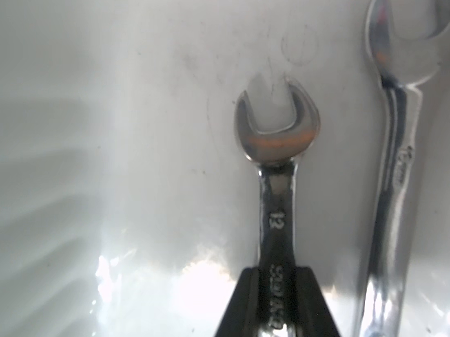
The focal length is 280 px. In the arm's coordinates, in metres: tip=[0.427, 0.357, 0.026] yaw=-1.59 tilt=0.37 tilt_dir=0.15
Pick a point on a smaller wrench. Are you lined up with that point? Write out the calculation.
Smaller wrench: at (276, 223)
Going straight down, the gripper lands at: (264, 274)
Gap right in the picture ≈ 0.005 m
Gap up in the picture ≈ 0.025 m
Picture right, in the arm's axes = (cos(yaw), sin(yaw)) = (cos(-1.59), sin(-1.59)) = (-0.019, -1.000)
Picture up, in the arm's axes = (-sin(yaw), cos(yaw)) = (1.000, -0.019)
Move = gap right · picture right + gap up · picture up = 0.005 · (-0.019, -1.000) + 0.025 · (1.000, -0.019) = (0.025, -0.005) m
Target = tip + move = (0.427, 0.357) + (0.025, -0.005) = (0.452, 0.352) m
Length of the move = √(0.025² + (-0.005)²) = 0.025 m
Lined up (within 0.02 m)? 0.025 ≥ 0.02, so no
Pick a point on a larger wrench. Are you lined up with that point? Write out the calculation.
Larger wrench: at (396, 163)
Going straight down, the gripper lands at: (264, 274)
Gap right in the picture ≈ 0.043 m
Gap up in the picture ≈ 0.042 m
Picture right, in the arm's axes = (cos(yaw), sin(yaw)) = (cos(-1.59), sin(-1.59)) = (-0.019, -1.000)
Picture up, in the arm's axes = (-sin(yaw), cos(yaw)) = (1.000, -0.019)
Move = gap right · picture right + gap up · picture up = 0.043 · (-0.019, -1.000) + 0.042 · (1.000, -0.019) = (0.041, -0.044) m
Target = tip + move = (0.427, 0.357) + (0.041, -0.044) = (0.468, 0.313) m
Length of the move = √(0.041² + (-0.044)²) = 0.060 m
Lined up (within 0.02 m)? 0.060 ≥ 0.02, so no
